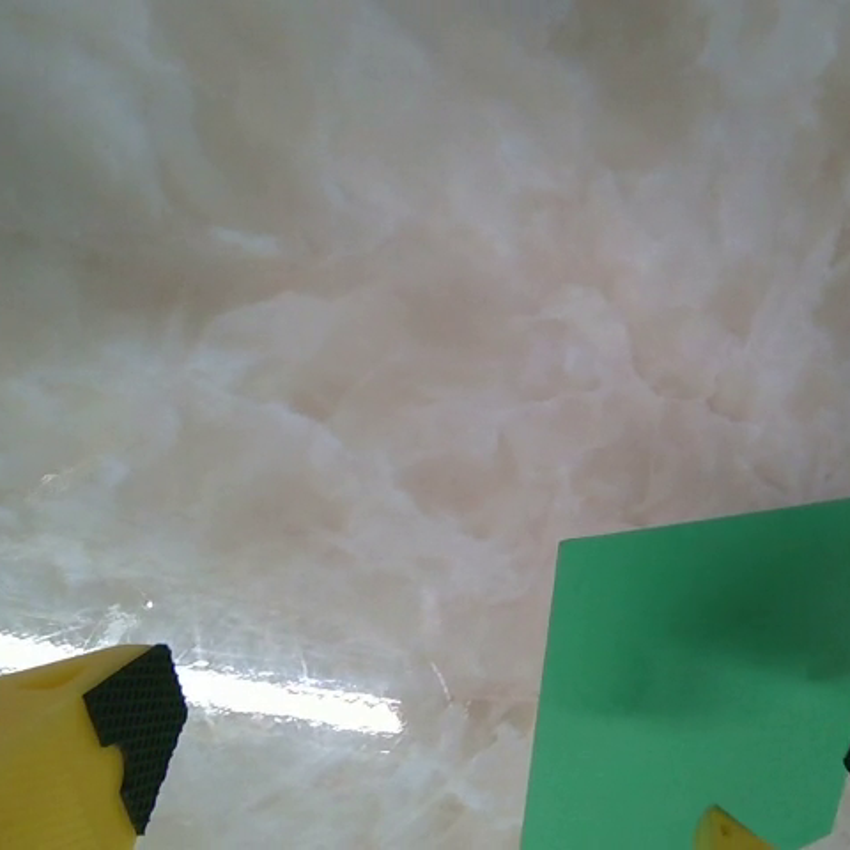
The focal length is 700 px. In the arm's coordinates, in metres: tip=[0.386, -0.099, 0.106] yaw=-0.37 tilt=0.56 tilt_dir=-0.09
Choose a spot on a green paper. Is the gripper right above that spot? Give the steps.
Green paper: at (712, 645)
Going straight down, the gripper lands at: (327, 473)
Error right in the image ≈ 0.137 m
Error up in the image ≈ -0.094 m
Image right, in the arm's axes = (cos(yaw), sin(yaw)) = (cos(-0.37), sin(-0.37)) = (0.932, -0.362)
Image up, in the arm's axes = (-sin(yaw), cos(yaw)) = (0.362, 0.932)
Move = error right · image right + error up · image up = 0.137 · (0.932, -0.362) + (-0.094) · (0.362, 0.932) = (0.094, -0.137) m
Target = tip + move = (0.386, -0.099) + (0.094, -0.137) = (0.480, -0.236) m
Length of the move = √(0.094² + (-0.137)²) = 0.166 m
Lined up (within 0.02 m)? 0.166 ≥ 0.02, so no
